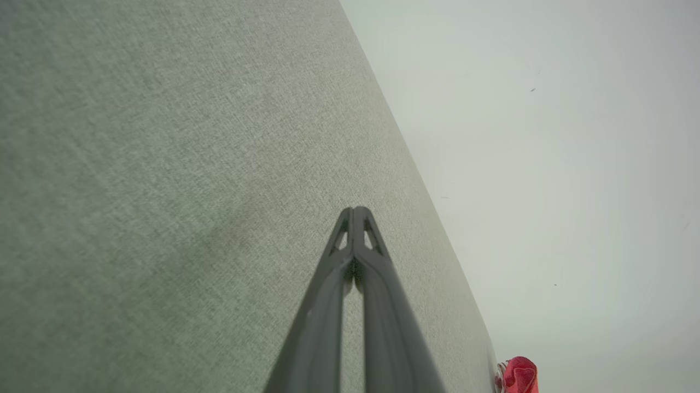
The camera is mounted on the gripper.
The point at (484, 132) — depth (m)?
Roughly 0.543 m

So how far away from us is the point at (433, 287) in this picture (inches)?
Roughly 12.1 in

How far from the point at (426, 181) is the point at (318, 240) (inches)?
Roughly 20.3 in

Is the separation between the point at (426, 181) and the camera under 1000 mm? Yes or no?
Yes

